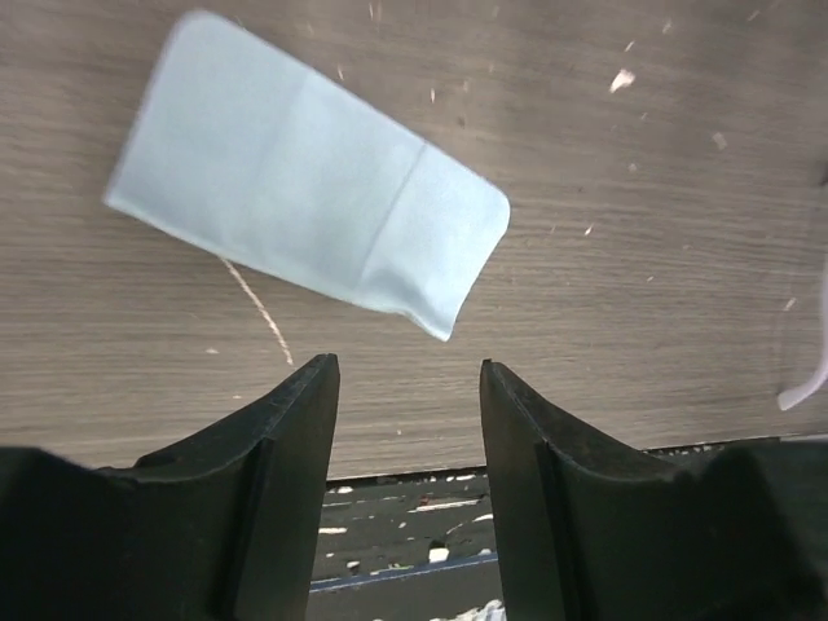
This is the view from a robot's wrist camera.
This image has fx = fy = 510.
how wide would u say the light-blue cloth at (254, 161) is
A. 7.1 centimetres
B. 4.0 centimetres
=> A
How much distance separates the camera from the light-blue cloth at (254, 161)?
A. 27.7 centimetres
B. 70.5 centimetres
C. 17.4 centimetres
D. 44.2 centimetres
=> C
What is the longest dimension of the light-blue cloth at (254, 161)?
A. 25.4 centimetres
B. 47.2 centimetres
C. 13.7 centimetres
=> C
